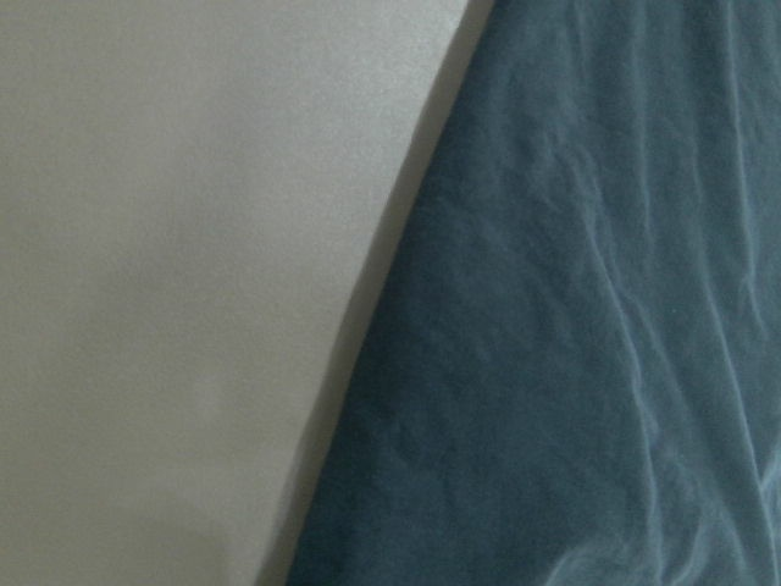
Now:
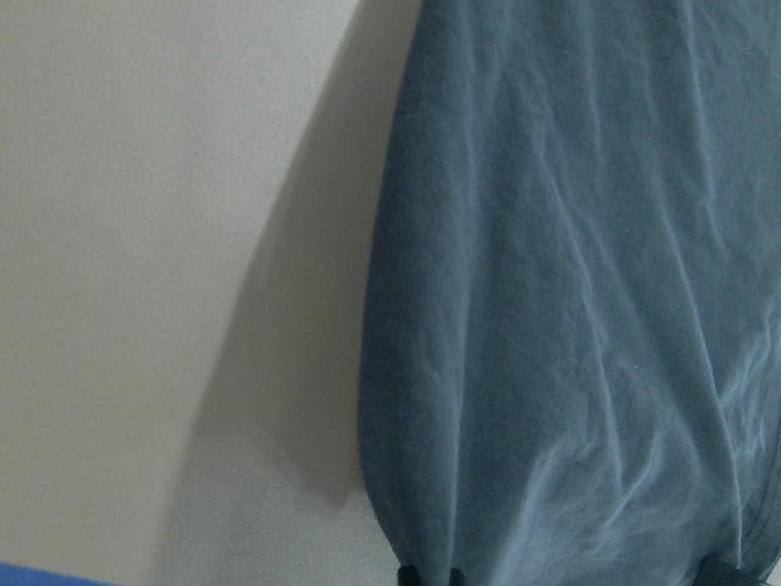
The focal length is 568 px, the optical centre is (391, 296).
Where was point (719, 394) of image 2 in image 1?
[760, 480]
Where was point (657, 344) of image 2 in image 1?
[702, 431]
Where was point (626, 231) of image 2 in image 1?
[673, 313]
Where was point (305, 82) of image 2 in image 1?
[363, 170]
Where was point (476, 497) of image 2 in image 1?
out of view
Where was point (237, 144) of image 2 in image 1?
[291, 237]
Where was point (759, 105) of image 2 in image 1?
out of view
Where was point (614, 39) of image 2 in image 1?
[664, 119]
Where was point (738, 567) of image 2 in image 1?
out of view
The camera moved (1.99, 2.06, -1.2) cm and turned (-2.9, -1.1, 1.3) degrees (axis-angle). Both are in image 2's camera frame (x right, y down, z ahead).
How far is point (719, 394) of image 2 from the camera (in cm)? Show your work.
Same point in image 1: (760, 480)
Lens distortion: small
With the camera's turn undone = (760, 480) rotated by (2.9, 1.1, -1.3) degrees = (774, 442)
Shift in x = 774 − 719 = 55 px
Pixels from centre = 774 − 391 = 383 px
Depth = (focal length × move right − pixels from centre × move ahead) ÷ shift = (568 × 1.99 − 383 × (-1.2)) ÷ 55 = (1130.32 − (-459.6)) ÷ 55 = 1589.92 ÷ 55 = 28.9 cm
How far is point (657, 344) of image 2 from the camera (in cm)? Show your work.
Same point in image 1: (702, 431)
Lens distortion: small
With the camera's turn undone = (702, 431) rotated by (2.9, 1.1, -1.3) degrees = (716, 395)
Shift in x = 716 − 657 = 59 px
Pixels from centre = 716 − 391 = 325 px
Depth = (focal length × move right − pixels from centre × move ahead) ÷ shift = (568 × 1.99 − 325 × (-1.2)) ÷ 59 = (1130.32 − (-390)) ÷ 59 = 1520.32 ÷ 59 = 25.8 cm
